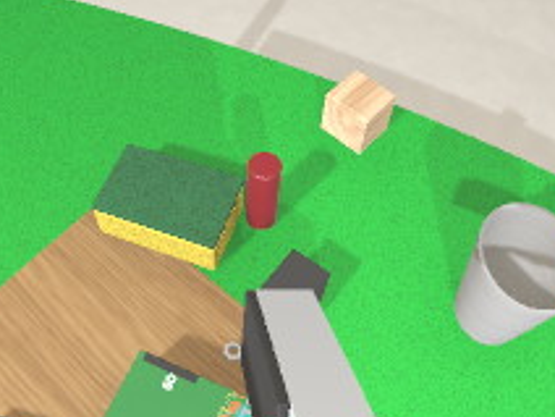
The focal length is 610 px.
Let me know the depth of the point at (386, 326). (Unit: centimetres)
46.8 centimetres
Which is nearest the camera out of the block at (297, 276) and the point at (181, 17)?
the block at (297, 276)
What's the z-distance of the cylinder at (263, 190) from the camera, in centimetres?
45.9 centimetres
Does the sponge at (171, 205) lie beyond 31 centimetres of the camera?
yep
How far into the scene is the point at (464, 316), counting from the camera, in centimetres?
45.7 centimetres
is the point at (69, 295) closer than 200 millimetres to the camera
nope
